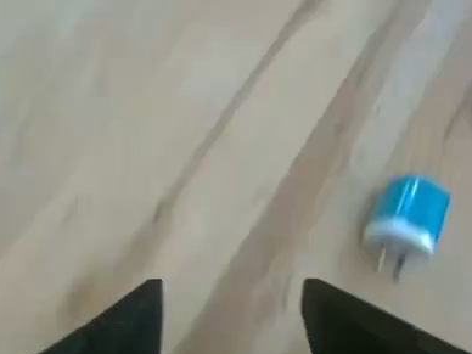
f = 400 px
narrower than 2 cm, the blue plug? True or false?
False
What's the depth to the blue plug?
18.8 cm
